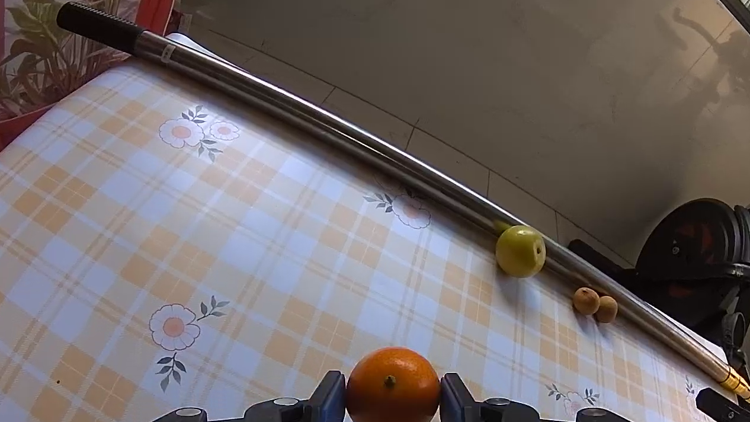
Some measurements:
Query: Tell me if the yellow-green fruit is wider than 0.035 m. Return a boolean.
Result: true
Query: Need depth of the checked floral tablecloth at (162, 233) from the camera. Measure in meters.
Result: 0.268 m
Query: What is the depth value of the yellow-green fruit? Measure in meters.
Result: 0.381 m
